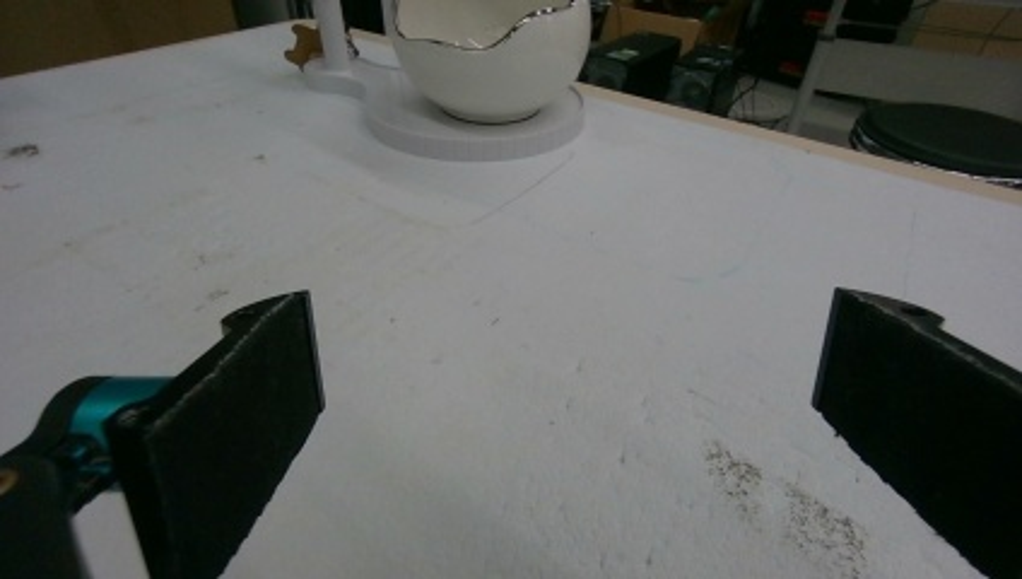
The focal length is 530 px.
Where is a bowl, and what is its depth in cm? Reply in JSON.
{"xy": [490, 54], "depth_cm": 30.9}
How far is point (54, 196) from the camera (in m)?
0.302
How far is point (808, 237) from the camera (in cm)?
28.9
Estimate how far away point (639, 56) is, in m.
1.587
